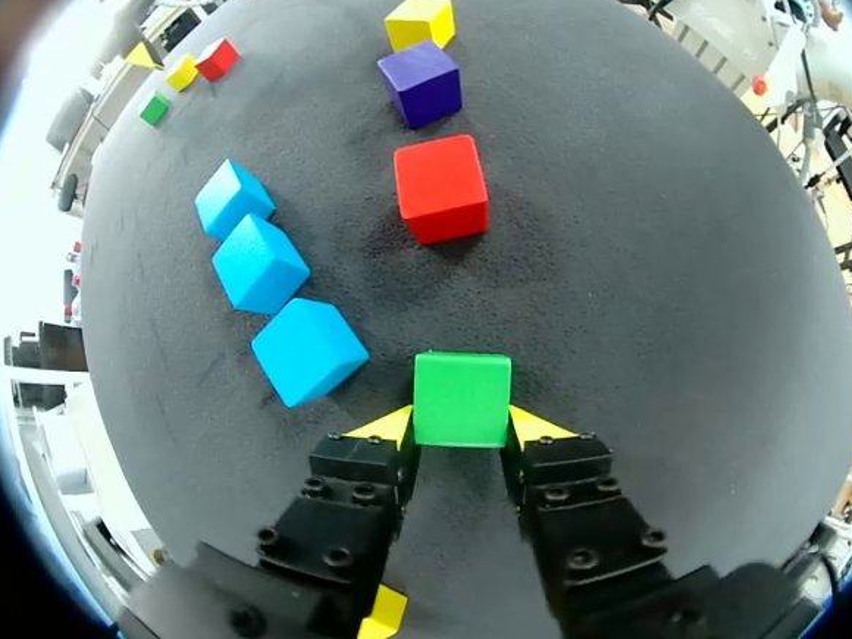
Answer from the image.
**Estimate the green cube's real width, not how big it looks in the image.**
3 cm or so.

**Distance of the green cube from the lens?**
I'd estimate 9 cm.

